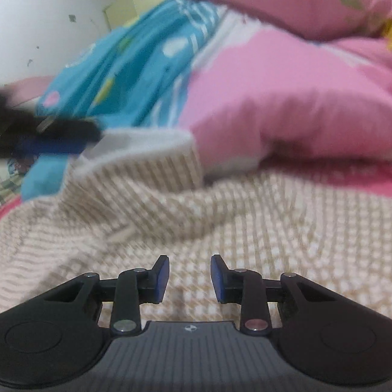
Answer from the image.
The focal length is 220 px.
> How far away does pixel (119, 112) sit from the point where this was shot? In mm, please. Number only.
442
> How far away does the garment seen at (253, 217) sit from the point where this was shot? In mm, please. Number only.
216
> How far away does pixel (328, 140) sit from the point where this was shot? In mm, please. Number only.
216
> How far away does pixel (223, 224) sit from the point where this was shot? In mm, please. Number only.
226
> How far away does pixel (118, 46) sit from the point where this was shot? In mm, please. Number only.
456
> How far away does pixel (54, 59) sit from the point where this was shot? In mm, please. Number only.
1109
